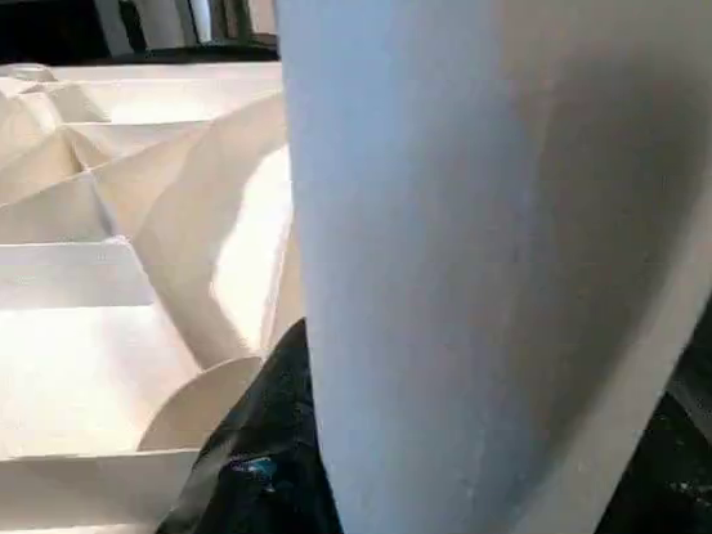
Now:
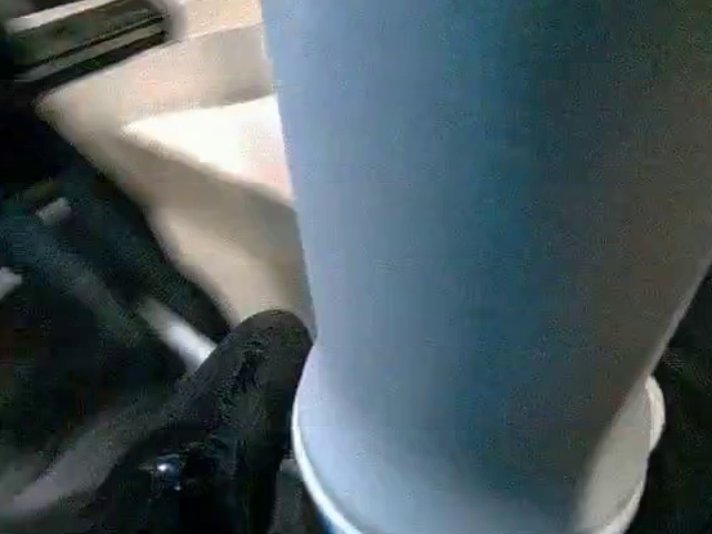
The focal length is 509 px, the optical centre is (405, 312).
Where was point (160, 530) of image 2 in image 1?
on the gripper
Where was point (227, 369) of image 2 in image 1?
on the gripper
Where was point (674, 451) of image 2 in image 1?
on the gripper
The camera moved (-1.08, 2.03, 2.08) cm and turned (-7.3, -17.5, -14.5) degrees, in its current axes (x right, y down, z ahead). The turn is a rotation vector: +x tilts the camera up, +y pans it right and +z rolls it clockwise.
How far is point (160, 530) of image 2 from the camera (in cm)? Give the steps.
Same point in image 1: it moves with the camera, so can't triangulate
Estimated depth ≈ 6.2 cm
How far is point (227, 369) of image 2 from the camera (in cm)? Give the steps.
Same point in image 1: it moves with the camera, so can't triangulate
Estimated depth ≈ 8.5 cm
